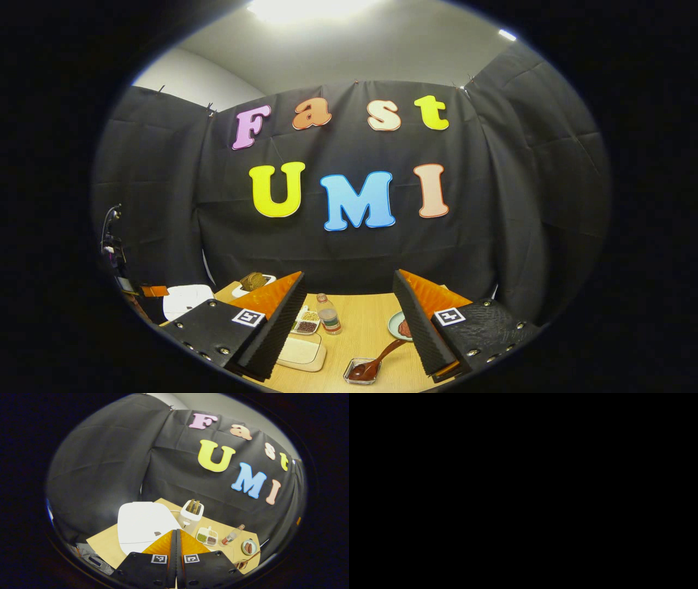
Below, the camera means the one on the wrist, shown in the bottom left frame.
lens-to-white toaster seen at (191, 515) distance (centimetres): 50.5
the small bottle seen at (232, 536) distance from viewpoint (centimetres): 39.5
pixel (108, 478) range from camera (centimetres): 63.8
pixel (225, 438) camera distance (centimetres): 59.3
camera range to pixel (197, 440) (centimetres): 70.1
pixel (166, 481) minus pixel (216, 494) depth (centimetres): 13.9
